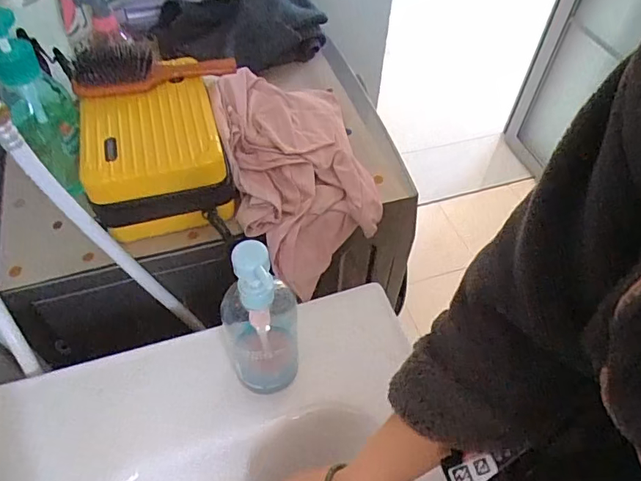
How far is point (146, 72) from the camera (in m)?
0.58
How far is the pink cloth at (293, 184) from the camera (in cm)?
64.0
